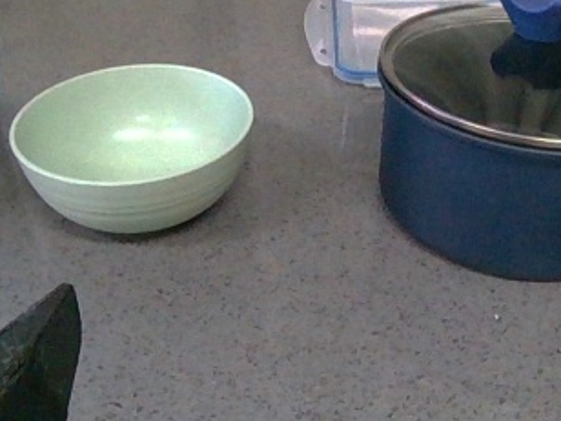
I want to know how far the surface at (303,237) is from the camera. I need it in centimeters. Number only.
42

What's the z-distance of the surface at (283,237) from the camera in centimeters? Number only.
42

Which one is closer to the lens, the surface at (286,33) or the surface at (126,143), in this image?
surface at (126,143)

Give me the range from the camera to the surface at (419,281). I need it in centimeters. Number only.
38

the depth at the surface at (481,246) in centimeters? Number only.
38

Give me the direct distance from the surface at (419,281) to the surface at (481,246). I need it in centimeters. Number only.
4

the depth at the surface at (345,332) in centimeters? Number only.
36

